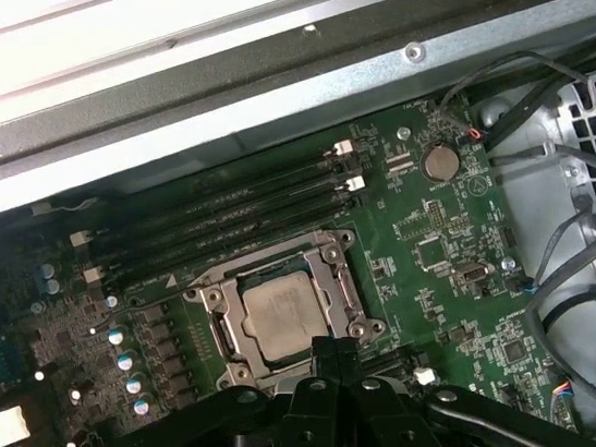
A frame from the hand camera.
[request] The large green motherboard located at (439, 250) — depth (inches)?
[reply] 10.1
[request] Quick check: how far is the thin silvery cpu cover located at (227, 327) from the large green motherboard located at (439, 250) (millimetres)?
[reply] 130
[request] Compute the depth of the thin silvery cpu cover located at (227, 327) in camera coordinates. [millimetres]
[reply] 240
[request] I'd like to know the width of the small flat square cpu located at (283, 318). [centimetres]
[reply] 4.4
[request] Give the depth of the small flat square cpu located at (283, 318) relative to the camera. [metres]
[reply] 0.240
